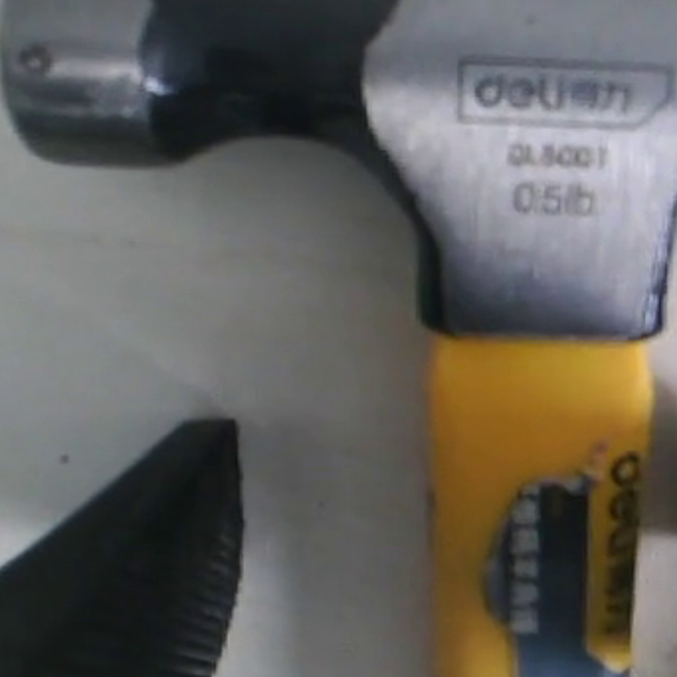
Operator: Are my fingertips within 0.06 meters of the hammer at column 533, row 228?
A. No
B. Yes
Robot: B. Yes
